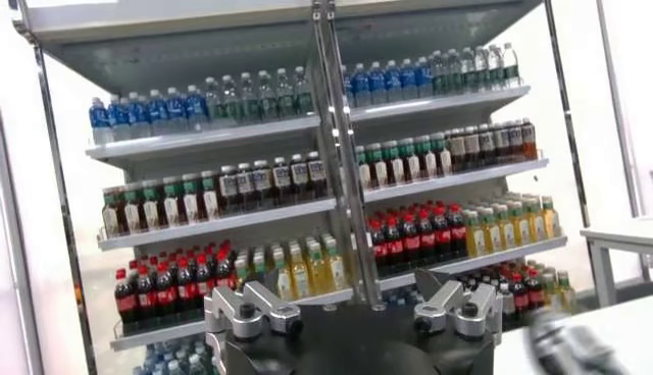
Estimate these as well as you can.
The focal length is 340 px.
Depth to pixel column 633, row 273, please.
A: 2.23 m
B: 1.03 m
C: 0.22 m
D: 0.47 m

A: 2.23 m

Depth to pixel column 187, row 222, please.
A: 0.34 m
B: 0.66 m
C: 2.46 m
D: 1.27 m

D: 1.27 m

Depth to pixel column 78, row 140, please.
A: 0.93 m
B: 2.97 m
C: 1.66 m

C: 1.66 m

Depth to pixel column 439, row 220, please.
A: 0.50 m
B: 0.99 m
C: 1.40 m
D: 0.71 m

C: 1.40 m

Depth to pixel column 296, row 300, please.
A: 1.29 m
B: 1.85 m

A: 1.29 m

Depth to pixel column 563, row 145, please.
A: 2.10 m
B: 3.30 m

A: 2.10 m

distance from camera to pixel column 539, row 152?
A: 0.84 m
B: 1.53 m

B: 1.53 m

